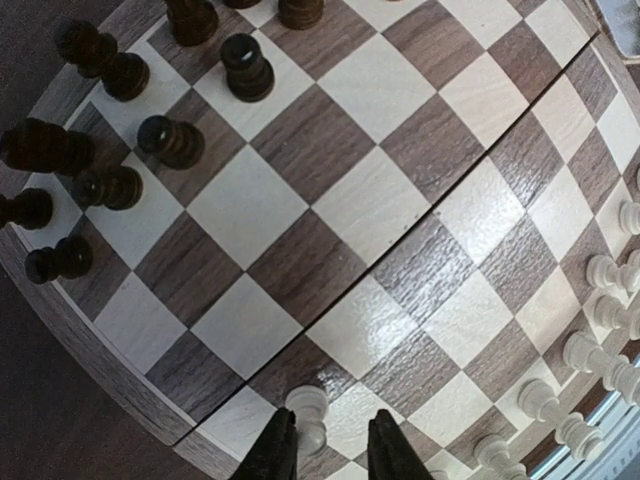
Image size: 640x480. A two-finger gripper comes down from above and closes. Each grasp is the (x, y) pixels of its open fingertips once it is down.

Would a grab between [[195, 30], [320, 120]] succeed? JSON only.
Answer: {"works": true}

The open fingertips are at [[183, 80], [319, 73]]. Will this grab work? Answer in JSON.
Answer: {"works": true}

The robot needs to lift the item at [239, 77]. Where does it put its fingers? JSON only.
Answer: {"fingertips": [[197, 79], [304, 75]]}

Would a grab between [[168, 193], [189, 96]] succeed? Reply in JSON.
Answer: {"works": true}

